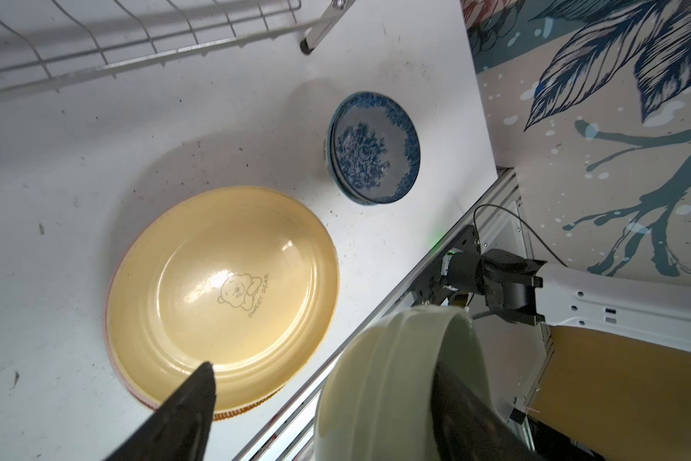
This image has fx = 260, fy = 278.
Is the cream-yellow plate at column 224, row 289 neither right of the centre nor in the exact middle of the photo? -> Yes
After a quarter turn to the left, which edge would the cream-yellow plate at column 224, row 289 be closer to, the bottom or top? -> Bottom
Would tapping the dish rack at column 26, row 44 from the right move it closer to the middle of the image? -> No
